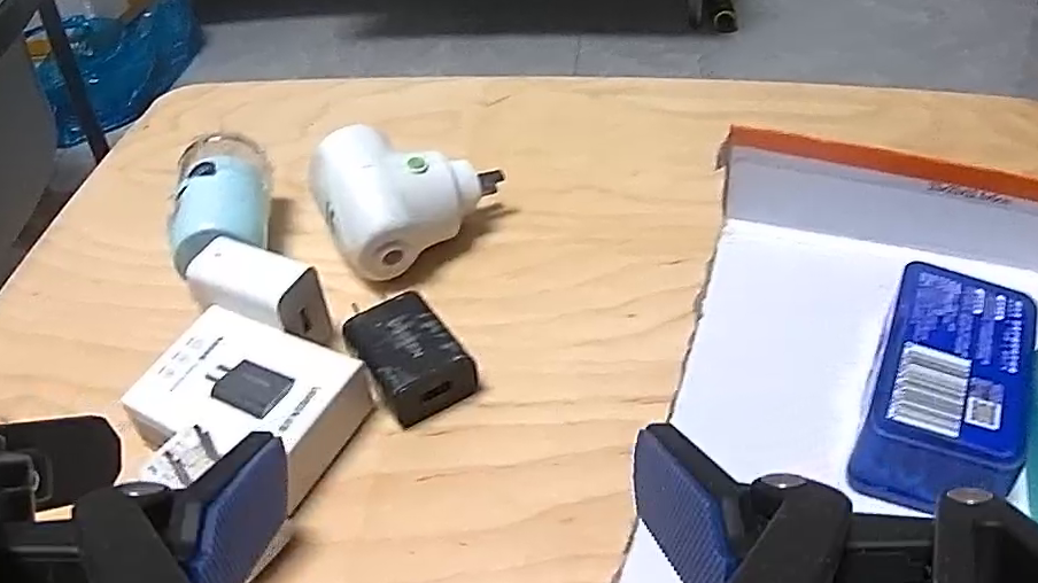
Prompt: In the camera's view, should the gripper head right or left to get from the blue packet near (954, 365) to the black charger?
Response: left

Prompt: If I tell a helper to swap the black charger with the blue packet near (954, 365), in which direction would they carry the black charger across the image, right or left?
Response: right

